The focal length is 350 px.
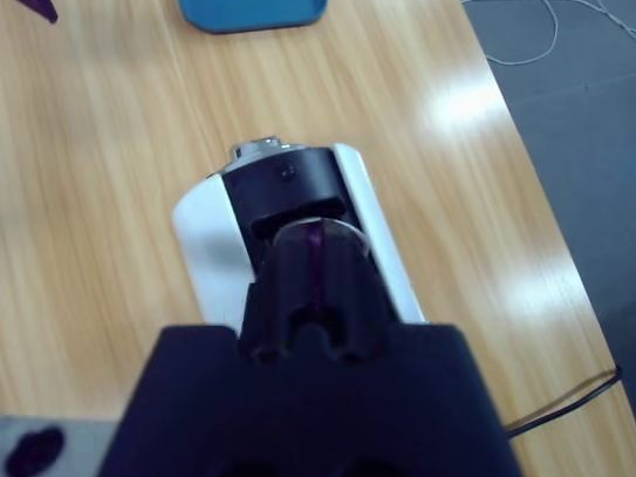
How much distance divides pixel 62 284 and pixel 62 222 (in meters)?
0.057

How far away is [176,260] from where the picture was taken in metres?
0.330

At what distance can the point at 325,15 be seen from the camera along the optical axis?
416 millimetres

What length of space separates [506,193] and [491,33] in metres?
1.366

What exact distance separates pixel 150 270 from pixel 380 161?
0.877 feet

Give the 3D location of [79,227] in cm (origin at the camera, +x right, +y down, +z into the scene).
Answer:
(-22.1, -1.0, 31.6)

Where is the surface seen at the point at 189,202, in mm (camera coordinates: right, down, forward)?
(-55, -15, 147)

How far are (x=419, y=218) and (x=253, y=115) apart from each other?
21.6 cm

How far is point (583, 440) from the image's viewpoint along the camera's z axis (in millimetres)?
391

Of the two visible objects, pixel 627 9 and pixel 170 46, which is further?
pixel 627 9

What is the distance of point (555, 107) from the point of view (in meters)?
1.446

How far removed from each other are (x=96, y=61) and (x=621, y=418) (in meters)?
0.707

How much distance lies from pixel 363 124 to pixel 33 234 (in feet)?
1.141

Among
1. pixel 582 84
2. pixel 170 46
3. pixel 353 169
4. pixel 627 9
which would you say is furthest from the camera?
pixel 627 9

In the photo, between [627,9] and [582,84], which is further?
[627,9]

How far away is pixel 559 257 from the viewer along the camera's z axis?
0.427 m

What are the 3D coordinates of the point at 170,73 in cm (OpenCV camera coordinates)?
(-15.4, -17.3, 36.2)

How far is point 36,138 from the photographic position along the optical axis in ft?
1.055

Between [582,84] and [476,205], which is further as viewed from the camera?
[582,84]

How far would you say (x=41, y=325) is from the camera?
29.5cm

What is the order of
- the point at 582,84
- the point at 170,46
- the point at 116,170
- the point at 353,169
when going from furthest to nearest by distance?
1. the point at 582,84
2. the point at 170,46
3. the point at 116,170
4. the point at 353,169

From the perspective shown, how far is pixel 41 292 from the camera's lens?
0.299 metres

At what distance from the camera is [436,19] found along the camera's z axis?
451 mm
